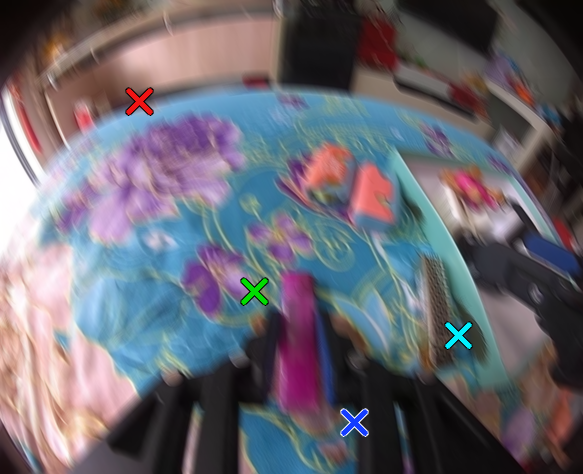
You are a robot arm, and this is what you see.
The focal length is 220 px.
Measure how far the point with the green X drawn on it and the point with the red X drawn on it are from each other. roughly 165.9 cm
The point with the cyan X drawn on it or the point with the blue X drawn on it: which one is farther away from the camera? the point with the cyan X drawn on it
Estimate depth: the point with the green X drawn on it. roughly 13.2 cm
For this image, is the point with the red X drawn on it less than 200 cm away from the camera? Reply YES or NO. YES
